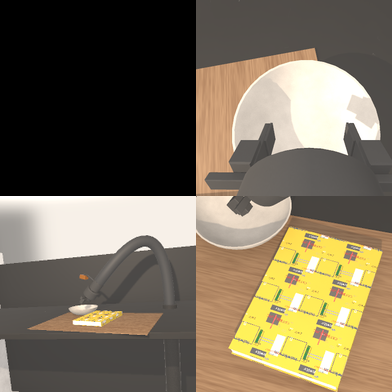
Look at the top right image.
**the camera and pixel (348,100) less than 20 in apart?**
yes

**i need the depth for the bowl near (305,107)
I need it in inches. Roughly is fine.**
approximately 8 in

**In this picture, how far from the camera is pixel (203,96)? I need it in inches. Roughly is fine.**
approximately 9 in

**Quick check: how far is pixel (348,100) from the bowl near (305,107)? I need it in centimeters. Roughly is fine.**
approximately 6 cm

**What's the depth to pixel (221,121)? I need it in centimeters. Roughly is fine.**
approximately 22 cm

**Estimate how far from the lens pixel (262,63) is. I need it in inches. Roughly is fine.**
approximately 10 in

